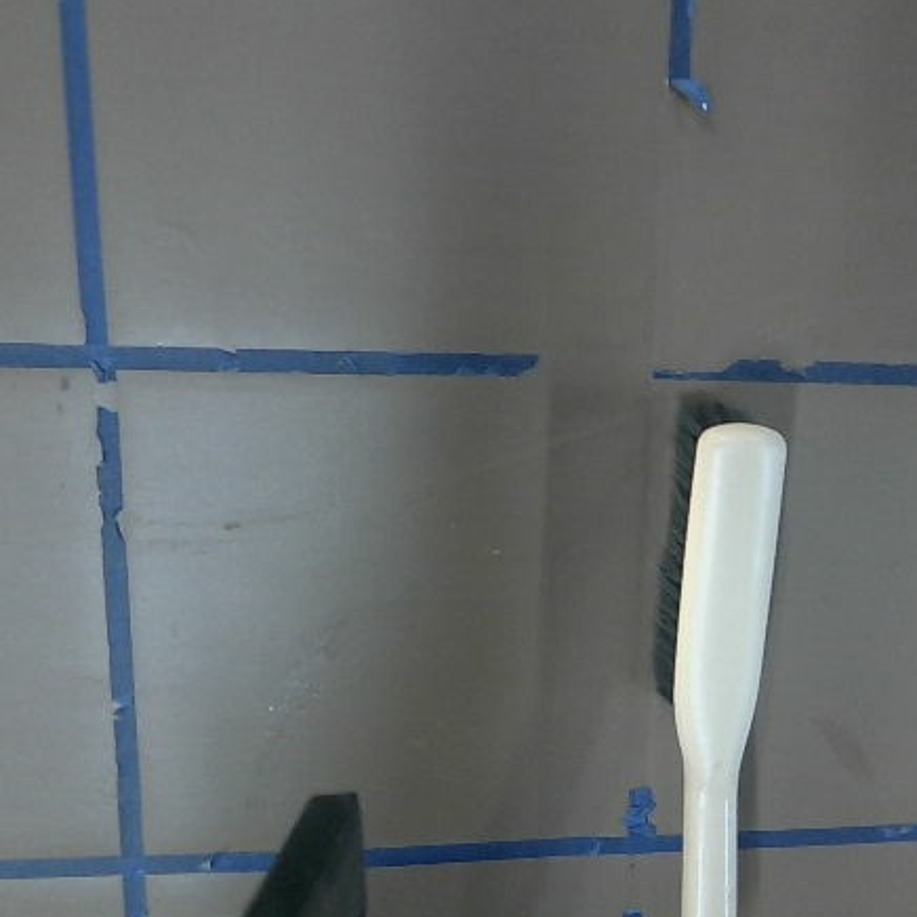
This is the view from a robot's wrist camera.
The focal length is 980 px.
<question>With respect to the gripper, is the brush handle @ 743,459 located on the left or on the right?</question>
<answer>right</answer>
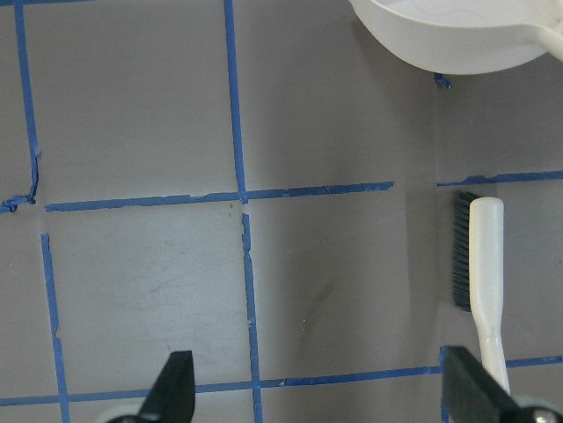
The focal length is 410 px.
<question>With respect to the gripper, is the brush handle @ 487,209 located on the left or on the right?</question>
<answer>right</answer>
